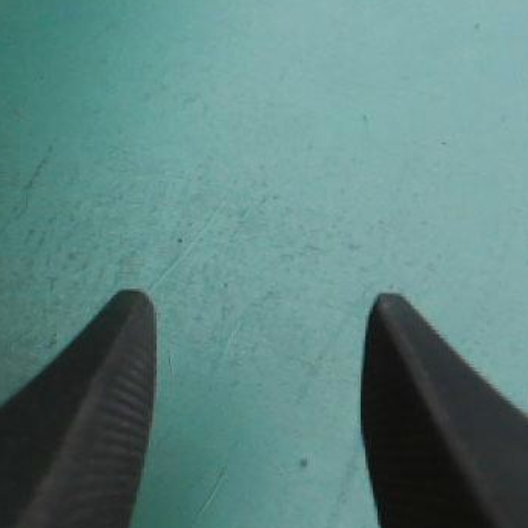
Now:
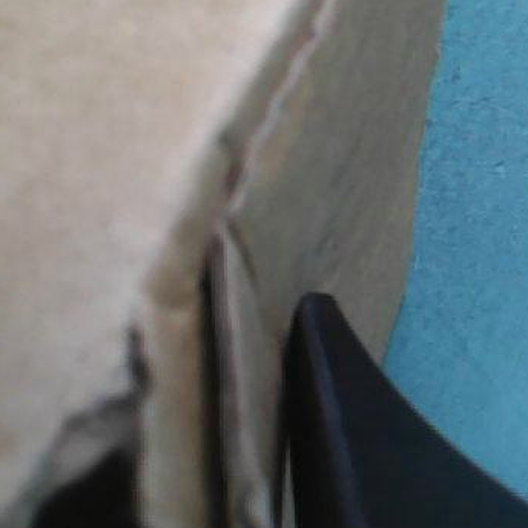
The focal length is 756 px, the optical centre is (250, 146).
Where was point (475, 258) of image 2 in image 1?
hidden
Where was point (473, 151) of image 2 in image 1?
hidden
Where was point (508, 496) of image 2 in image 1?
on the gripper
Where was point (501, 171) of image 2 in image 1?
hidden
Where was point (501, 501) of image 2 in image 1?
on the gripper
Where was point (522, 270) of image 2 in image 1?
hidden
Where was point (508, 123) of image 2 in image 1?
hidden
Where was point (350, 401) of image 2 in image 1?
on the gripper
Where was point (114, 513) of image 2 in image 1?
on the gripper
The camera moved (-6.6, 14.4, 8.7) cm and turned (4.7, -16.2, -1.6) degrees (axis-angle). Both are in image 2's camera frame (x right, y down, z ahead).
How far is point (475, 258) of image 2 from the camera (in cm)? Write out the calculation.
Match in image 1: hidden, so can't triangulate
Depth ~ 24.5 cm
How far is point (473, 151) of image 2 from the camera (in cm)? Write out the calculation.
Match in image 1: hidden, so can't triangulate
Depth ~ 25.9 cm
